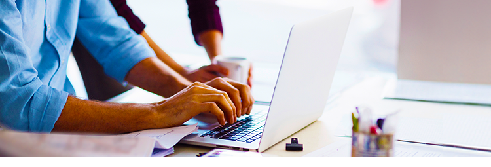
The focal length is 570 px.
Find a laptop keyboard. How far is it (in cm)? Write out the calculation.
Position in the image: (241, 129)
Opposite edges: (200, 135), (264, 122)
Apparent size = √((264 − 200)² + (135 − 122)²) = 65 px
Actual size ≈ 14.8 cm
Distance from the camera = focal length × actual size / apparent size = 570 × 14.8 / 65 = 129.8 cm
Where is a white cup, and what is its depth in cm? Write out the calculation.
Position in the image: (235, 67)
Opposite edges: (217, 56), (248, 76)
Apparent size = √((248 − 217)² + (76 − 56)²) = 37 px
Actual size ≈ 9.8 cm
Distance from the camera = focal length × actual size / apparent size = 570 × 9.8 / 37 = 151.0 cm
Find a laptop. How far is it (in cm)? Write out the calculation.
Position in the image: (288, 90)
Opposite edges: (217, 147), (352, 11)
Apparent size = √((352 − 217)² + (147 − 11)²) = 192 px
Actual size ≈ 40.3 cm
Distance from the camera = focal length × actual size / apparent size = 570 × 40.3 / 192 = 119.6 cm
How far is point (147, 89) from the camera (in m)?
1.677
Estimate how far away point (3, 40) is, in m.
1.172
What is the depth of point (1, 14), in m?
1.188
